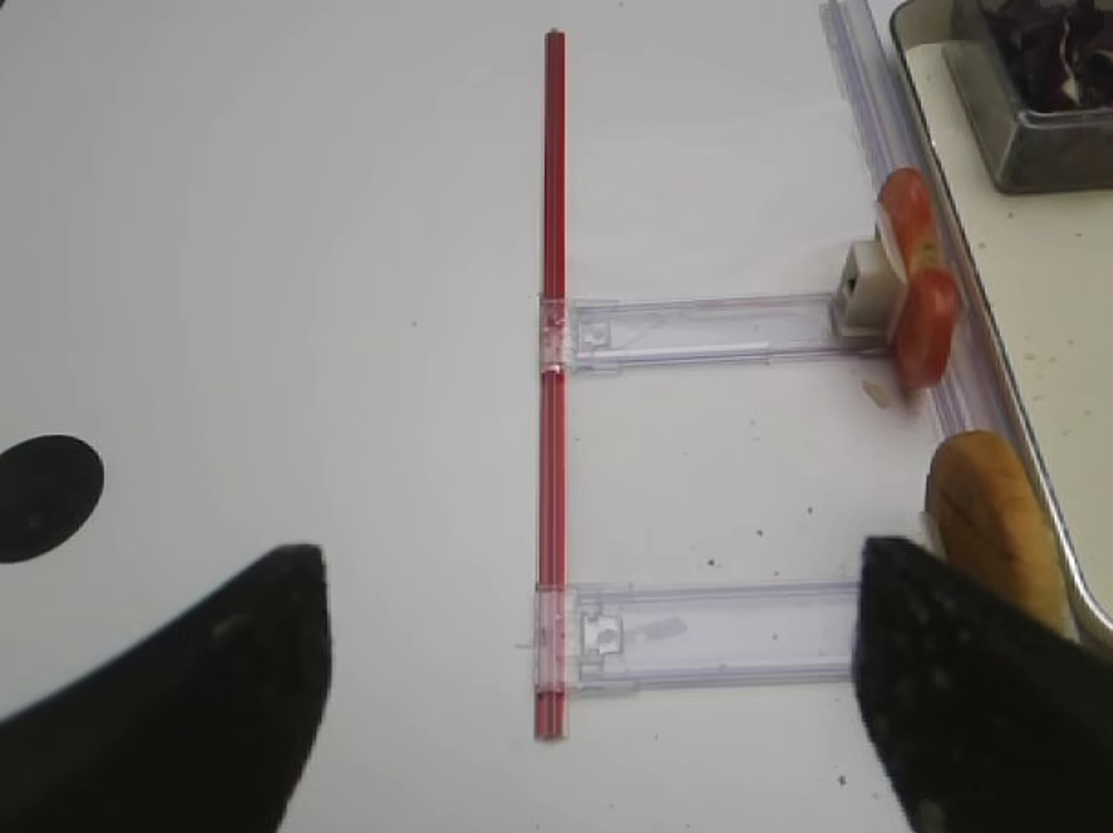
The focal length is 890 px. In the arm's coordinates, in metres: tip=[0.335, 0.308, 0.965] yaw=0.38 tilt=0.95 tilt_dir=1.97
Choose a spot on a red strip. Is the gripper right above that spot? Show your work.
Red strip: pixel (554, 528)
Going straight down, the gripper lands at: (608, 830)
Error right in the picture ~ -0.018 m
Error up in the picture ~ 0.108 m
Picture right, in the arm's axes = (cos(yaw), sin(yaw)) = (cos(0.38), sin(0.38)) = (0.929, 0.371)
Picture up, in the arm's axes = (-sin(yaw), cos(yaw)) = (-0.371, 0.929)
Move = error right * picture right + error up * picture up = -0.018 * (0.929, 0.371) + 0.108 * (-0.371, 0.929) = (-0.057, 0.094) m
New position = tip + move = (0.335, 0.308) + (-0.057, 0.094) = (0.278, 0.402) m
Length of the move = sqrt((-0.057)**2 + 0.094**2) = 0.110 m
Lined up (within 0.02 m)? 0.110 >= 0.02, so no
